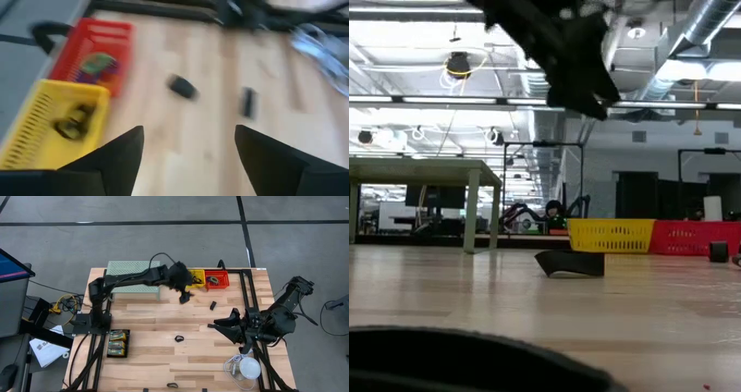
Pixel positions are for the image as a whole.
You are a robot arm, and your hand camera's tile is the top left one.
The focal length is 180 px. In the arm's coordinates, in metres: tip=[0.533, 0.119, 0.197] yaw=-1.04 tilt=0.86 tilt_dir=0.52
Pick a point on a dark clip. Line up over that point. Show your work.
Dark clip: pixel (73, 122)
Going straight down, the gripper lands at: (181, 172)
Error right in the image ≈ -0.178 m
Error up in the image ≈ 0.073 m
Image right, in the arm's axes = (cos(yaw), sin(yaw)) = (cos(-1.04), sin(-1.04)) = (0.506, -0.862)
Image up, in the arm's axes = (-sin(yaw), cos(yaw)) = (0.862, 0.506)
Move = error right · image right + error up · image up = -0.178 · (0.506, -0.862) + 0.073 · (0.862, 0.506) = (-0.027, 0.190) m
Target = tip + move = (0.533, 0.119) + (-0.027, 0.190) = (0.506, 0.309) m
Length of the move = √((-0.027)² + 0.190²) = 0.192 m
Already lined up (within 0.02 m)? 0.192 ≥ 0.02, so no
